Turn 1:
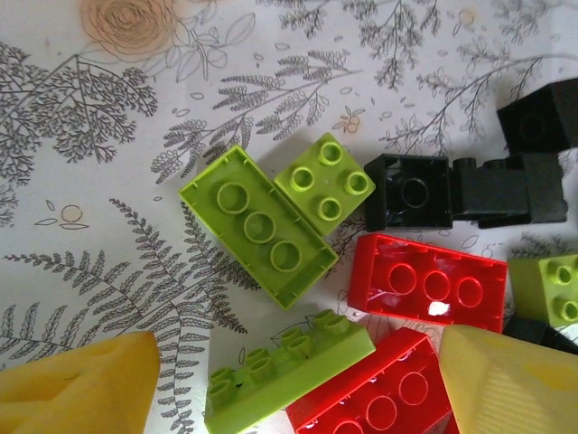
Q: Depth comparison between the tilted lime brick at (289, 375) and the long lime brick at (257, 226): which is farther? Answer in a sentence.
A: The long lime brick is more distant.
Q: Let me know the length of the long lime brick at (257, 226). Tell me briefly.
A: Approximately 0.063 m.
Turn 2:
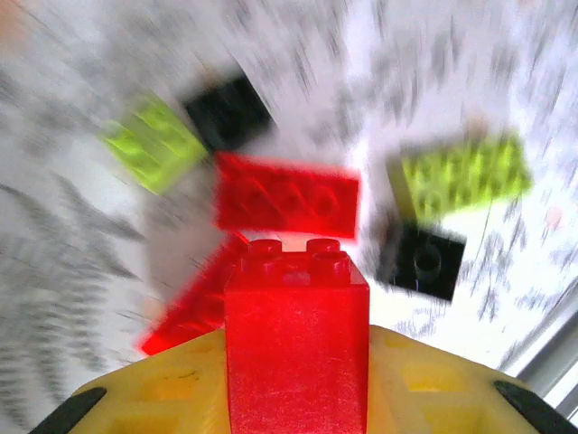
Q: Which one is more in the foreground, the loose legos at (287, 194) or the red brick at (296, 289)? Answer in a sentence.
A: The red brick is closest.
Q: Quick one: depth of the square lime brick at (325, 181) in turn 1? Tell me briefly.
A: Around 0.143 m.
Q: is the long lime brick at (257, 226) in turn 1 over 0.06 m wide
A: no
